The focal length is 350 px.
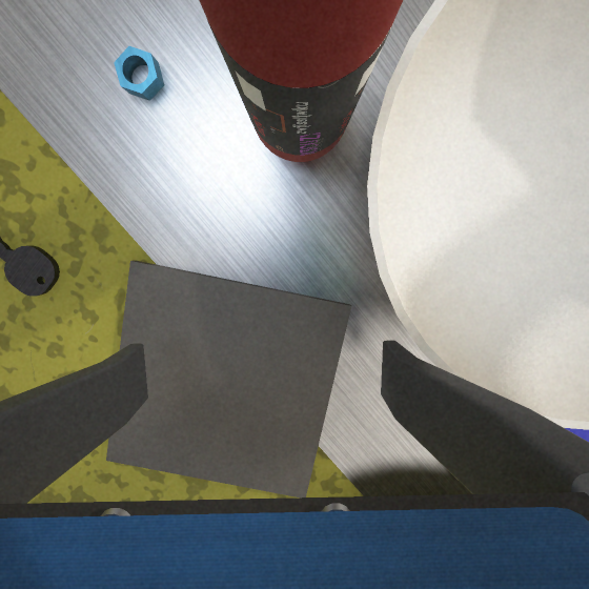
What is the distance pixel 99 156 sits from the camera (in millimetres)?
159

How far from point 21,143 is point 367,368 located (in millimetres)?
193

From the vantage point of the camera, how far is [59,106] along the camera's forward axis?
6.13 inches

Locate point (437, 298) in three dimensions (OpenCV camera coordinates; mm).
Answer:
(61, 2, 149)

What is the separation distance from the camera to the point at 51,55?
0.152 m

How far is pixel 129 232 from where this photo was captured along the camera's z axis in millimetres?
165

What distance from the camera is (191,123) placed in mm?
156

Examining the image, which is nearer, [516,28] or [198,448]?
[516,28]

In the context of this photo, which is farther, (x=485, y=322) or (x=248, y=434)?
(x=248, y=434)

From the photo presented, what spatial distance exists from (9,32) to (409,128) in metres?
0.175

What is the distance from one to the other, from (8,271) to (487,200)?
0.224m

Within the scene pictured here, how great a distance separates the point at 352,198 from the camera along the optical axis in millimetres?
161

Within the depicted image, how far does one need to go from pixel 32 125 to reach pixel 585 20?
22.9cm

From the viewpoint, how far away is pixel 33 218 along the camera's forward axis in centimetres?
16.5

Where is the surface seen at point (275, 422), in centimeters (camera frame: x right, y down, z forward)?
(-1.0, 6.5, 17.6)

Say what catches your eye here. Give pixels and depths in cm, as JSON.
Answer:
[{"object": "bottle", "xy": [300, 64], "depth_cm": 6.7}, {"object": "bowl", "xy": [491, 198], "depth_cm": 15.6}, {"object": "tile", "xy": [228, 379], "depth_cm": 17.3}, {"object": "nut", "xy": [128, 67], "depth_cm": 14.9}, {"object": "key", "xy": [29, 268], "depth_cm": 16.5}]

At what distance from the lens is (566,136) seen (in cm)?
15.1
